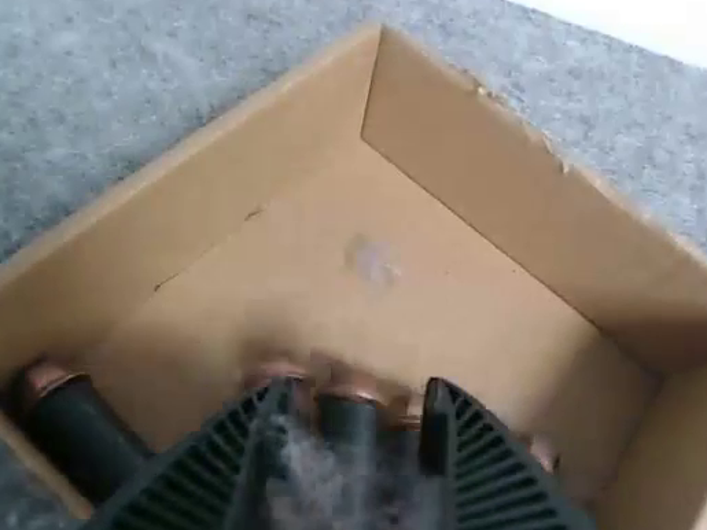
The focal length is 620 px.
From where the picture was taken, the spot at pixel column 508, row 448 is about 4.0 inches away.
Comparing the spot at pixel column 488, row 148 and the spot at pixel column 286, row 409, the more distant object is the spot at pixel column 488, row 148.
By my estimate, the spot at pixel column 13, row 471 is 6.3 inches from the camera.
The 3D distance between the spot at pixel column 286, row 409 and the spot at pixel column 13, row 471 comes to 3.8 inches.
The camera is separated from the spot at pixel column 235, row 19 by 10.2 inches.
